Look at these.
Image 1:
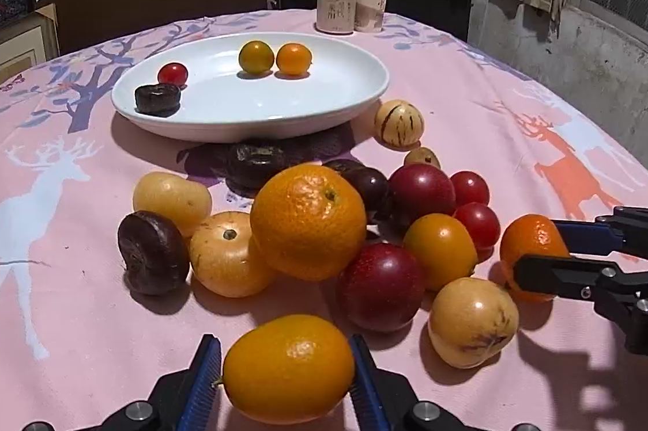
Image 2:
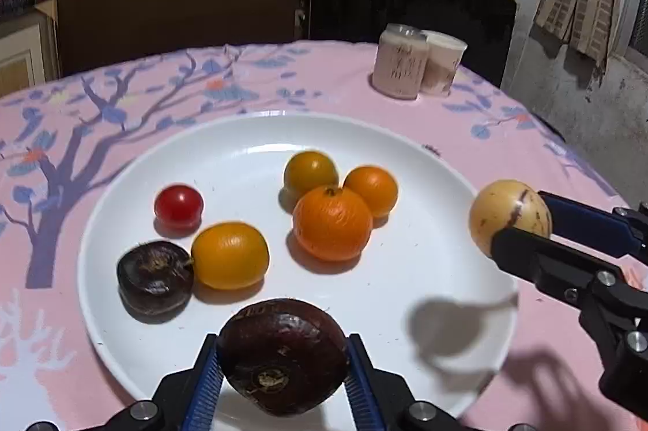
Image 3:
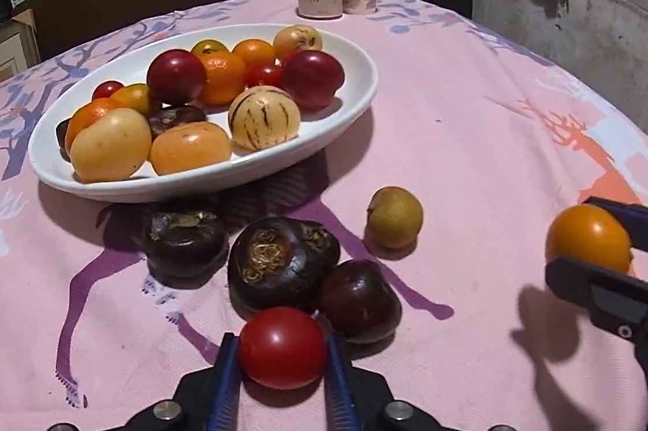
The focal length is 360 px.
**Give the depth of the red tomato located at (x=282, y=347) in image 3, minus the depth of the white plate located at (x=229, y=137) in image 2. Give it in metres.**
-0.157 m

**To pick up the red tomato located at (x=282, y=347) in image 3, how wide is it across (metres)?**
0.029 m

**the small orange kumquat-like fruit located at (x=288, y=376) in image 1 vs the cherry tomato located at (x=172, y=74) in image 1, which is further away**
the cherry tomato

